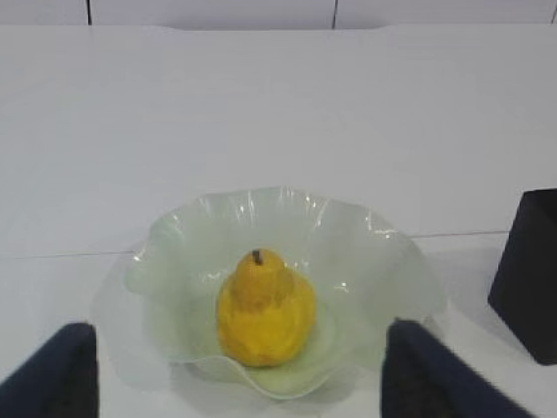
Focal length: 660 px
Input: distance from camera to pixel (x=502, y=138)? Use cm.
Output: About 79.6 cm
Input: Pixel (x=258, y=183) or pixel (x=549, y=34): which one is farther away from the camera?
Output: Pixel (x=549, y=34)
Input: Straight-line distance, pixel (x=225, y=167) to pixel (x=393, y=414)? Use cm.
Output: About 58.3 cm
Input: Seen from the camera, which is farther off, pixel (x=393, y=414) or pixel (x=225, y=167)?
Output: Pixel (x=225, y=167)
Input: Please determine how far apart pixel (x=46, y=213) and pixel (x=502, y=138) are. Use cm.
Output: About 52.5 cm
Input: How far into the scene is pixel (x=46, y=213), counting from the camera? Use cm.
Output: About 59.1 cm
